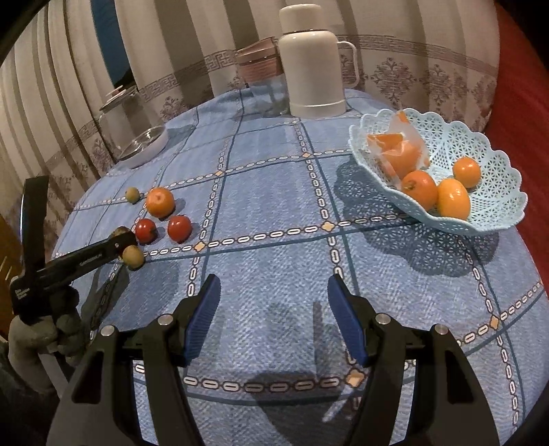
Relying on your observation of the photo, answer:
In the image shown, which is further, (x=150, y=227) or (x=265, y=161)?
(x=265, y=161)

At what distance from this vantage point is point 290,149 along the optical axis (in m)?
0.294

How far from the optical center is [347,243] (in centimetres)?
17.1

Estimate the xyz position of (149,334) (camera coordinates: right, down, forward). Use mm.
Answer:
(-47, 42, 63)

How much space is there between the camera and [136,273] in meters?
0.198

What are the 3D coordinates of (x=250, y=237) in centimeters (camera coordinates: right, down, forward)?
(-2.1, 1.2, 20.0)

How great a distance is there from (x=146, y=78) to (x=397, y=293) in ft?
2.389

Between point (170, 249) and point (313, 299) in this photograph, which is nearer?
point (313, 299)

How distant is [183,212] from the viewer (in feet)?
0.827

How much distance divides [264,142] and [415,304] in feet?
0.984

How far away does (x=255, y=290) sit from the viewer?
161 mm

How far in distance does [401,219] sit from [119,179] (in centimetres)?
53.2

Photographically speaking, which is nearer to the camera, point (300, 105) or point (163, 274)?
point (163, 274)

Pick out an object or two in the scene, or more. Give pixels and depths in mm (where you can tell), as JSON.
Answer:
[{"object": "blue checked tablecloth", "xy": [275, 213], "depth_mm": 214}, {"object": "pale blue lace basket", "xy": [494, 161]}, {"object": "white flask", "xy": [311, 58], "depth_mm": 289}]

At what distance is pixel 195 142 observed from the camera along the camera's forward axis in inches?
15.89

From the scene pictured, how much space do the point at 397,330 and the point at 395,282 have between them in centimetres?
8.5

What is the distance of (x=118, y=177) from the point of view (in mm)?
408

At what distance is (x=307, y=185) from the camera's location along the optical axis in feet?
0.764
